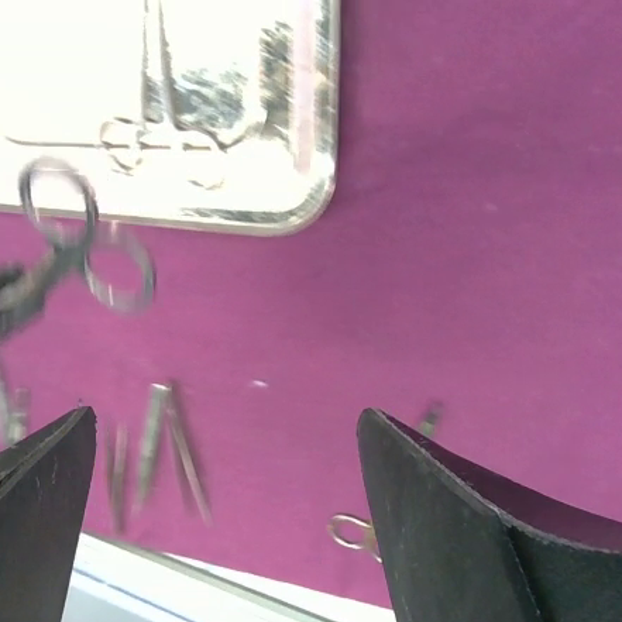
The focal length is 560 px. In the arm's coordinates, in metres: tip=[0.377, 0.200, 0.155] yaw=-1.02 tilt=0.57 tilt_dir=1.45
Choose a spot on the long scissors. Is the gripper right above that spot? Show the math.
Long scissors: pixel (140, 134)
Spot straight below the gripper: (362, 249)
Gap right in the image ≈ -0.116 m
Gap up in the image ≈ 0.043 m
Image right, in the arm's axes = (cos(yaw), sin(yaw)) = (cos(-1.02), sin(-1.02)) = (0.523, -0.852)
Image up, in the arm's axes = (-sin(yaw), cos(yaw)) = (0.852, 0.523)
Move = gap right × image right + gap up × image up = -0.116 × (0.523, -0.852) + 0.043 × (0.852, 0.523) = (-0.024, 0.121) m
Target = tip + move = (0.377, 0.200) + (-0.024, 0.121) = (0.353, 0.321) m
Length of the move = √((-0.024)² + 0.121²) = 0.123 m
Lined up (within 0.02 m)? 0.123 ≥ 0.02, so no
